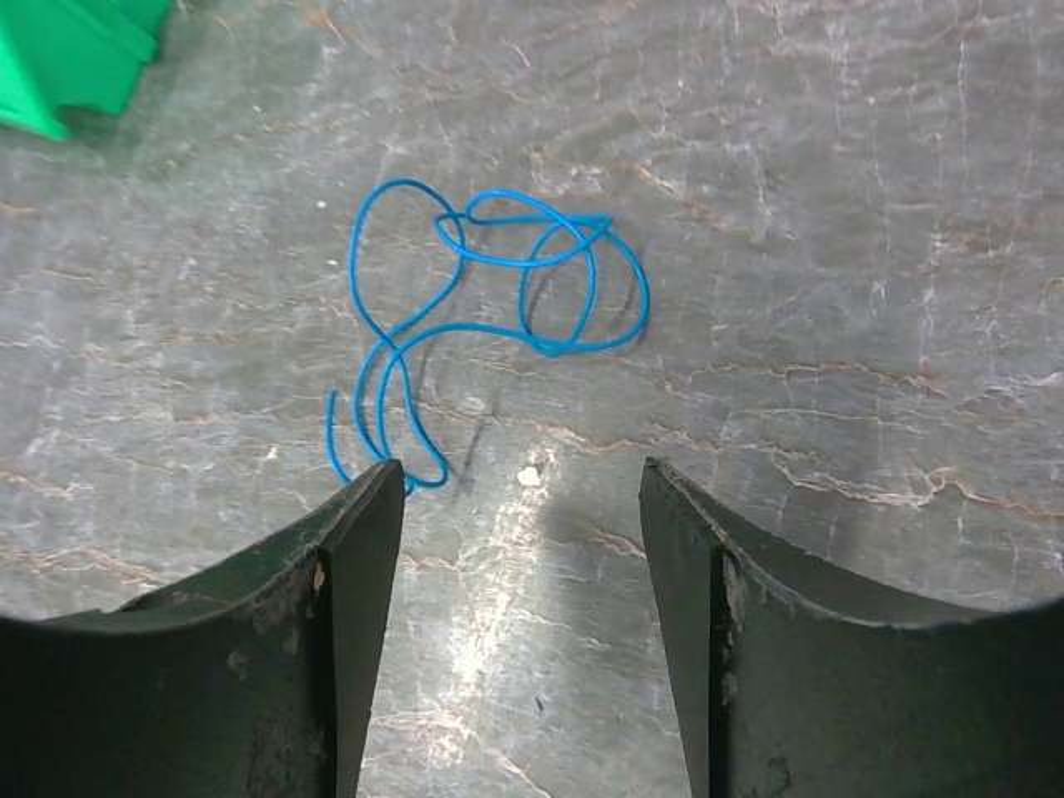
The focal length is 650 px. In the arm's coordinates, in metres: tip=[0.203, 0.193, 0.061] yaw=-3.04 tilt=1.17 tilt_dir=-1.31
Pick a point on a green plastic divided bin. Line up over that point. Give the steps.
Green plastic divided bin: at (78, 54)
Going straight down, the gripper lands at: (576, 500)
Gap right in the picture ≈ -0.199 m
Gap up in the picture ≈ 0.192 m
Picture right, in the arm's axes = (cos(yaw), sin(yaw)) = (cos(-3.04), sin(-3.04)) = (-0.995, -0.101)
Picture up, in the arm's axes = (-sin(yaw), cos(yaw)) = (0.101, -0.995)
Move = gap right · picture right + gap up · picture up = -0.199 · (-0.995, -0.101) + 0.192 · (0.101, -0.995) = (0.217, -0.171) m
New position = tip + move = (0.203, 0.193) + (0.217, -0.171) = (0.420, 0.022) m
Length of the move = √(0.217² + (-0.171)²) = 0.276 m
Lined up before moving (within 0.02 m)? 0.276 ≥ 0.02, so no
